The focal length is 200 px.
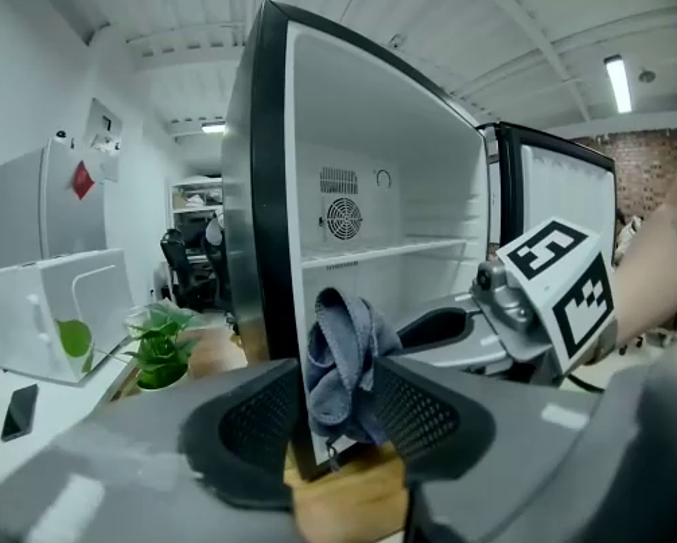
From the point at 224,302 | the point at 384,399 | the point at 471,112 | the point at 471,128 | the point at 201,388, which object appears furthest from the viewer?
the point at 471,112

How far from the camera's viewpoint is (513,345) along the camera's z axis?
10.8 cm

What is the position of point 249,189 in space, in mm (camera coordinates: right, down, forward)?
(-53, -49, 110)

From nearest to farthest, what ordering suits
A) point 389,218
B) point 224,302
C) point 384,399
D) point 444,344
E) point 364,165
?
point 384,399, point 444,344, point 364,165, point 389,218, point 224,302

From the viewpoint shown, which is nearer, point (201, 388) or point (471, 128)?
point (201, 388)

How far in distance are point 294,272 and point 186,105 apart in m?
3.731

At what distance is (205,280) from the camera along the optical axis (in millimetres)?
2381

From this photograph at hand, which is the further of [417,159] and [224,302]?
[224,302]

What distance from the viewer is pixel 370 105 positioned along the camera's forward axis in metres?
0.211

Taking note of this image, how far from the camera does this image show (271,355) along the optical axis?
5.40 inches

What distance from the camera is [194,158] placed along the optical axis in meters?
2.928

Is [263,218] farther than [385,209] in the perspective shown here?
No

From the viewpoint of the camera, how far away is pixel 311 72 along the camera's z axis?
0.140 meters

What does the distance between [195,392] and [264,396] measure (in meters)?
0.030

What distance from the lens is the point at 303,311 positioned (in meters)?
0.140

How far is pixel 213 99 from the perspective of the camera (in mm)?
2006

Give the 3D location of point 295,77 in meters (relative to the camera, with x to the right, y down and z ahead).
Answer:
(-0.041, -0.185, 0.144)

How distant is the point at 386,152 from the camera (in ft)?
1.284

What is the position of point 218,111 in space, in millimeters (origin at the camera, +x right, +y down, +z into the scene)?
(-1867, -2468, 2329)

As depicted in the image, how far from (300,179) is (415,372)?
0.337m

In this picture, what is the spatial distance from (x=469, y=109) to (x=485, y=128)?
11.113 ft

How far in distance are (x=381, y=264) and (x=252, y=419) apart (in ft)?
1.431

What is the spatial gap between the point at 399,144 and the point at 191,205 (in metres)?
3.536
